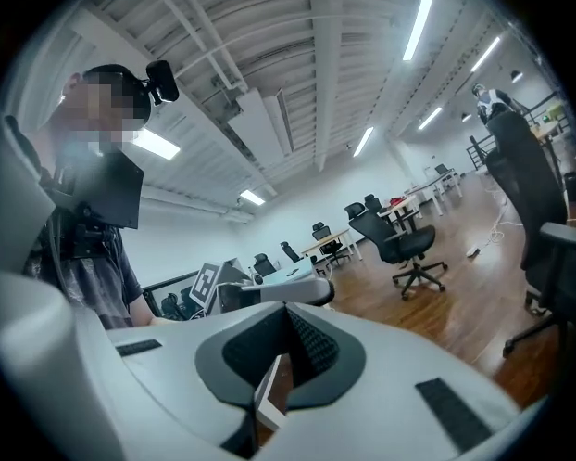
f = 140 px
<question>Depth comparison between point x=316, y=144 and point x=184, y=211: which is farther? Answer in JSON.</question>
<answer>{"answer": "point x=316, y=144"}</answer>
<question>How big is the depth gap between point x=222, y=258 and point x=382, y=239, in cm? Roughly is fine. Answer in JSON.</question>
<answer>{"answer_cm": 202}</answer>
<question>Between point x=188, y=205 and point x=316, y=144, what's the distance, in cm? Roughly is fine. Answer in JSON.</question>
<answer>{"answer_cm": 315}</answer>
